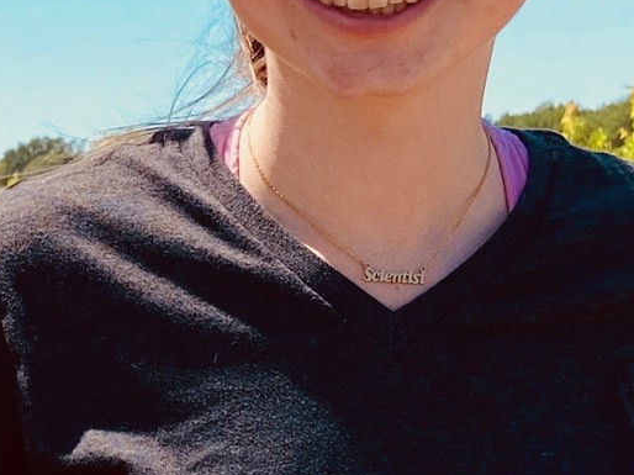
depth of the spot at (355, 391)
920 mm.
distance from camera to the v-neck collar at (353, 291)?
942 mm.
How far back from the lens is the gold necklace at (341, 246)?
976 mm.
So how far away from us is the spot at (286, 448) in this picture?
910 mm.
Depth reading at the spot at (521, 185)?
1036 mm.
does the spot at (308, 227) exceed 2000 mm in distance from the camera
Nope.
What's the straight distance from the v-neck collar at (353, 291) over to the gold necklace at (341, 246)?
40 mm.
